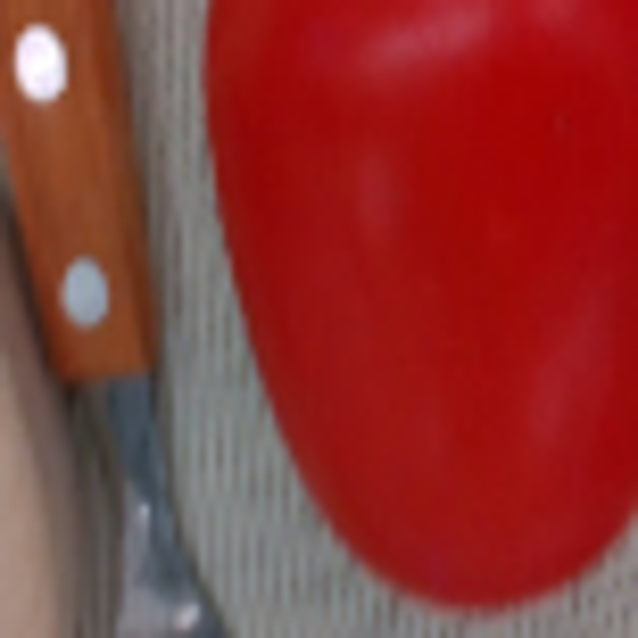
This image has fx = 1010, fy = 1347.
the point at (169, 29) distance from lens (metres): 0.120
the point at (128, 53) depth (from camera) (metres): 0.119
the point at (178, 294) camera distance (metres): 0.127
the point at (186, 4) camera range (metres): 0.119
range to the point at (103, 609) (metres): 0.134
